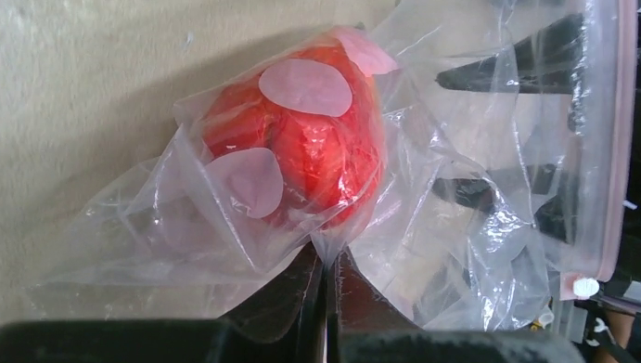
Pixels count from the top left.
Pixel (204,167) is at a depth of 12cm.
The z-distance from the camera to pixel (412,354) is 3cm.
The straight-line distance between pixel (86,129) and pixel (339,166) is 7cm.
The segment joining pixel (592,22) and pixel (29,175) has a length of 18cm.
